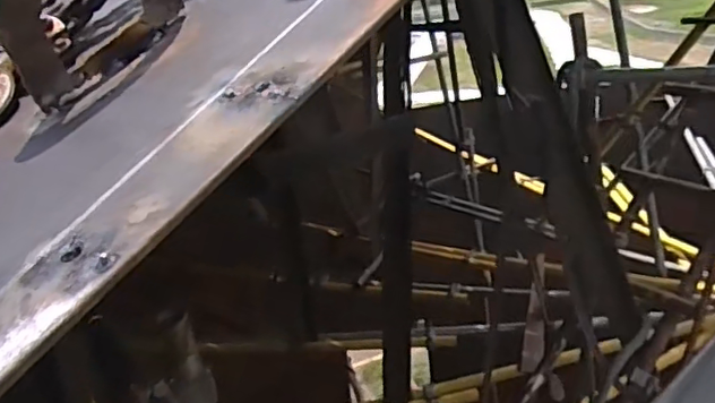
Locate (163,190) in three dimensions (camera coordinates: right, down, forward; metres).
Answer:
(-0.095, -0.006, 0.315)

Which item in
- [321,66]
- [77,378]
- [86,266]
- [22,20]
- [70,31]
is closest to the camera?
[86,266]

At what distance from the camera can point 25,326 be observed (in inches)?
10.54

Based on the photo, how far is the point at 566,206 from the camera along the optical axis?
2035 millimetres

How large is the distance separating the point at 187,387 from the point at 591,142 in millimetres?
1693

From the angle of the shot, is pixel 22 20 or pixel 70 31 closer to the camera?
pixel 22 20

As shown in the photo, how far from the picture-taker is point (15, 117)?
1.561 ft

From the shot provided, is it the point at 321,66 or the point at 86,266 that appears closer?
the point at 86,266

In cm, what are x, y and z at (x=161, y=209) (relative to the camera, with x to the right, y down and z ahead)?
(-9.3, 0.3, 30.3)

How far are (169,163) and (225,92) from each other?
6.4cm

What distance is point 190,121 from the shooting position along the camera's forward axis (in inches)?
14.28

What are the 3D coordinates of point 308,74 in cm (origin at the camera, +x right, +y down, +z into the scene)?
(-2.8, -7.1, 35.6)

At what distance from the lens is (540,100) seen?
1647 mm

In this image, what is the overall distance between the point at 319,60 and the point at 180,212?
121mm

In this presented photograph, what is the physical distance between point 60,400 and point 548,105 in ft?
4.860

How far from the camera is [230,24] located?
46.6cm

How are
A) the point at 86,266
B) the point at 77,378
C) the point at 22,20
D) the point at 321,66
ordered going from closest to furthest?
the point at 86,266, the point at 321,66, the point at 22,20, the point at 77,378

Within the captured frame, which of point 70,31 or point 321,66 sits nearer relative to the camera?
point 321,66

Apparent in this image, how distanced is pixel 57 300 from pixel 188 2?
33.5cm

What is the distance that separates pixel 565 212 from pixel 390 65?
0.711 meters

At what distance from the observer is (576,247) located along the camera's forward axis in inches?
81.39

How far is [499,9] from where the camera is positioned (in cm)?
142.1

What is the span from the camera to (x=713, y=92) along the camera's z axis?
91.75 inches
